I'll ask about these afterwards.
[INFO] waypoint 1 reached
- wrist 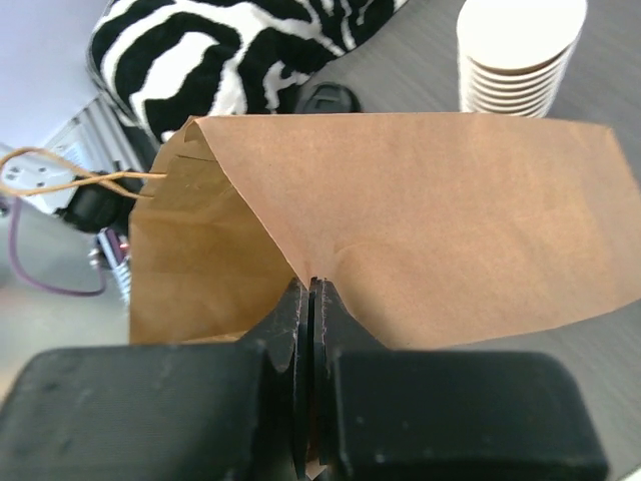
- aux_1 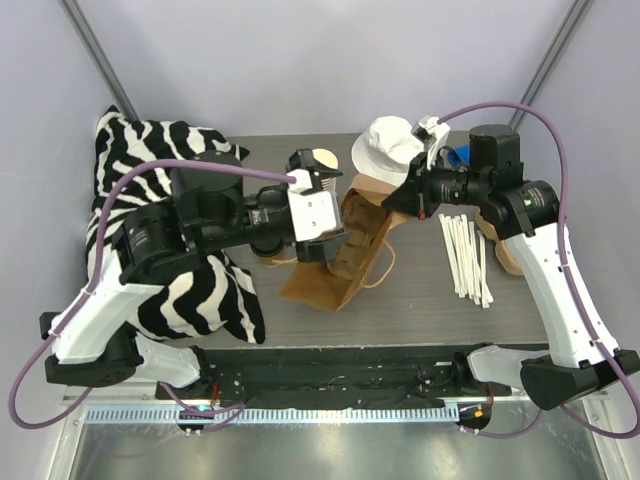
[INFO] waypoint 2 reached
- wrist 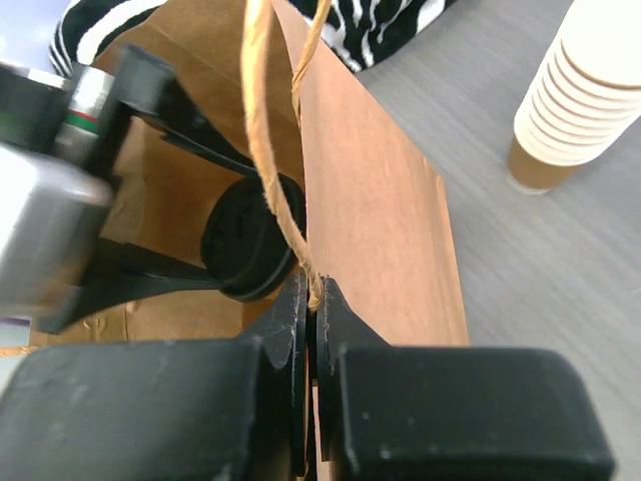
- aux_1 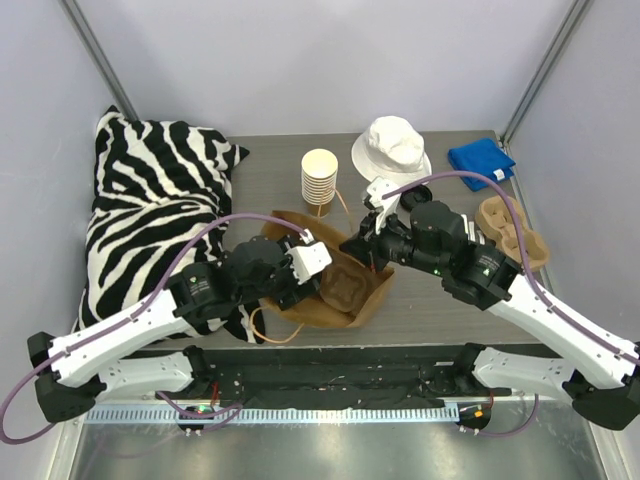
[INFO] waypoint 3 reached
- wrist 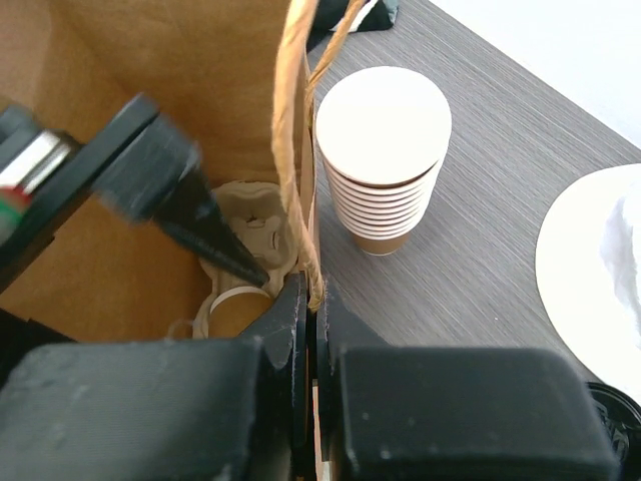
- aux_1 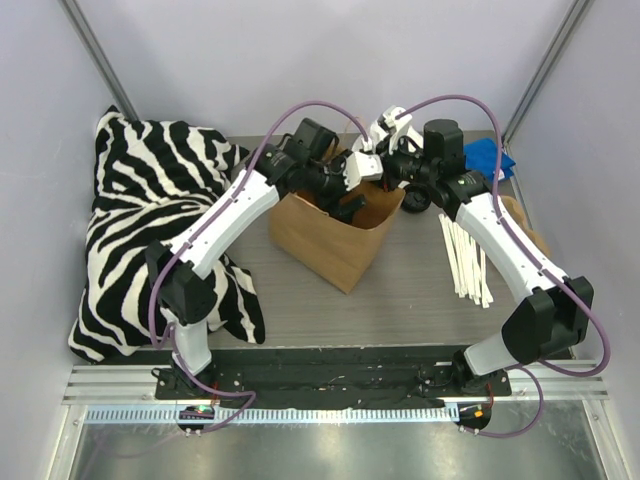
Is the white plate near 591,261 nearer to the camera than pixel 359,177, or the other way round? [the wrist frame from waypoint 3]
Pixel 359,177
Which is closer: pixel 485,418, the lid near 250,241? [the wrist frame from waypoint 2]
Pixel 485,418
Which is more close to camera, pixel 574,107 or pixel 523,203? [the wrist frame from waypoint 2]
Pixel 574,107
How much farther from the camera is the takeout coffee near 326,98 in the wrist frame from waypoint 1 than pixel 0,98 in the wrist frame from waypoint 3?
296 mm
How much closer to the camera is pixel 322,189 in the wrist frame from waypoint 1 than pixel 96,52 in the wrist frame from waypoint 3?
49 mm
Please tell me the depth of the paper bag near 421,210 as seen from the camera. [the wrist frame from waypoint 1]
201 mm
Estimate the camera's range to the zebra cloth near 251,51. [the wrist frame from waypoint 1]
506 mm
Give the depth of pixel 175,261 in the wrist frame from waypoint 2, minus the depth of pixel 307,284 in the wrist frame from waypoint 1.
97 mm
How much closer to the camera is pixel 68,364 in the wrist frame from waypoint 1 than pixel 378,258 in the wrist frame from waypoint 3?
408 mm
